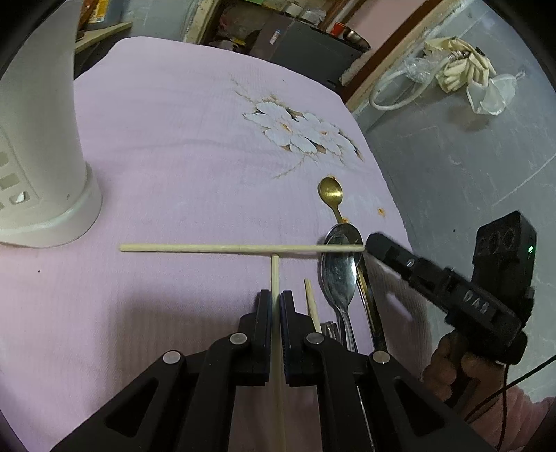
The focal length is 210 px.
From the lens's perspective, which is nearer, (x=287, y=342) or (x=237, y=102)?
(x=287, y=342)

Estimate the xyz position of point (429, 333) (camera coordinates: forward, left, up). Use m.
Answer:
(0.186, -0.183, -0.108)

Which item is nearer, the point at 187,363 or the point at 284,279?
the point at 187,363

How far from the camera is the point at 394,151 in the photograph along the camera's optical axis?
0.702m

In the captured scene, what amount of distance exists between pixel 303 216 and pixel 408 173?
711 mm

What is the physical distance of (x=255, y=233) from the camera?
0.147 m

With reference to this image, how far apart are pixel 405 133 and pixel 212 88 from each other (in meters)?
0.771

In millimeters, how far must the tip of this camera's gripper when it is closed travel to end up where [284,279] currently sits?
16

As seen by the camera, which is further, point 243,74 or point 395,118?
point 395,118

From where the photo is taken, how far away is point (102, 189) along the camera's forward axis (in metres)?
0.109

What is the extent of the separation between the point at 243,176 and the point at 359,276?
0.420 feet

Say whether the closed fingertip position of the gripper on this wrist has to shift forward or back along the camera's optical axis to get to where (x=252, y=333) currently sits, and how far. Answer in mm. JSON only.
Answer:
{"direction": "back", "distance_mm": 49}

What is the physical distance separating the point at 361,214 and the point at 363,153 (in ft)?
0.505

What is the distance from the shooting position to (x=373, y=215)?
223mm

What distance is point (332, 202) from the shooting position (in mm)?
193

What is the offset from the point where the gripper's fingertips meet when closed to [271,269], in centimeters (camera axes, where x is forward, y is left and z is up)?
(0.9, 0.2, 1.7)

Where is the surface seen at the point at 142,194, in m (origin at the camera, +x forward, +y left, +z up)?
(0.122, 0.089, 0.032)

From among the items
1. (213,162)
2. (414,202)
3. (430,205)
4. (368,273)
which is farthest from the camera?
(414,202)

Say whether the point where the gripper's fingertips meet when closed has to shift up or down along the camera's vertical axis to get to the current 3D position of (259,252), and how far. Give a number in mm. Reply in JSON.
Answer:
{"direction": "up", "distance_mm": 28}

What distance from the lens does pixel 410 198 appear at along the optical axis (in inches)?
25.43

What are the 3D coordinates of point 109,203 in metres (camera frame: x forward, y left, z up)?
(0.109, 0.109, 0.026)

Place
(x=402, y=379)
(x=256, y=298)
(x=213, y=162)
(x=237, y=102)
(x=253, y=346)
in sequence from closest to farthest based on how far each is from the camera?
(x=402, y=379) < (x=253, y=346) < (x=256, y=298) < (x=213, y=162) < (x=237, y=102)

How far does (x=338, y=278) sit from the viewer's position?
15.6cm

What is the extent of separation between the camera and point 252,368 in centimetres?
6.5

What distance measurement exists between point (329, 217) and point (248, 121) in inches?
5.37

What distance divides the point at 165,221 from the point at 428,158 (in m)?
0.804

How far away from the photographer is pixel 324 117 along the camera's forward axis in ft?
0.981
